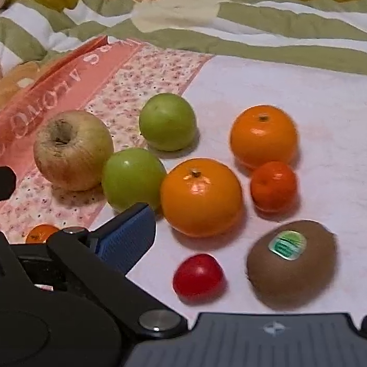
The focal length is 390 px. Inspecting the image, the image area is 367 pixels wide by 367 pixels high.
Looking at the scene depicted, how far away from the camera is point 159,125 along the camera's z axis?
34.4 cm

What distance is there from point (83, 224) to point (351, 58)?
0.595 meters

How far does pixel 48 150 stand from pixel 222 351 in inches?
11.65

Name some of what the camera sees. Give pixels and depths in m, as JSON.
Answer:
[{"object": "apple", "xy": [73, 149], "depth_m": 0.318}]

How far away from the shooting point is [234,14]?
84.8cm

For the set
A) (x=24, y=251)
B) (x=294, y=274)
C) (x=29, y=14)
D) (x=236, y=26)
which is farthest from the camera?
(x=29, y=14)

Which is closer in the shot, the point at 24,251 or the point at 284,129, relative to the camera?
the point at 24,251

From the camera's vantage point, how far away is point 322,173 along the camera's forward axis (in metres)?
0.313

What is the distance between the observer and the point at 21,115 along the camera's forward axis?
1.345 feet

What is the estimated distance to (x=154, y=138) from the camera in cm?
35.1

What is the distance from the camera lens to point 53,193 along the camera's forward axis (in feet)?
1.200

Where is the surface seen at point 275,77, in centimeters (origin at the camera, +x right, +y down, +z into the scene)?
(10.0, -11.7, 40.9)

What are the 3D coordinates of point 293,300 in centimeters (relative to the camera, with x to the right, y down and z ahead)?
(7.1, 8.2, 25.1)

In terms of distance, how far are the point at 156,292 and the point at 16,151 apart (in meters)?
0.232

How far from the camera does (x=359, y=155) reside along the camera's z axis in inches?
12.41

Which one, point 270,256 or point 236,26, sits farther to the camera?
point 236,26

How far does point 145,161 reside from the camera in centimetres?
30.4

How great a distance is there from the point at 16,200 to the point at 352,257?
30.9 cm
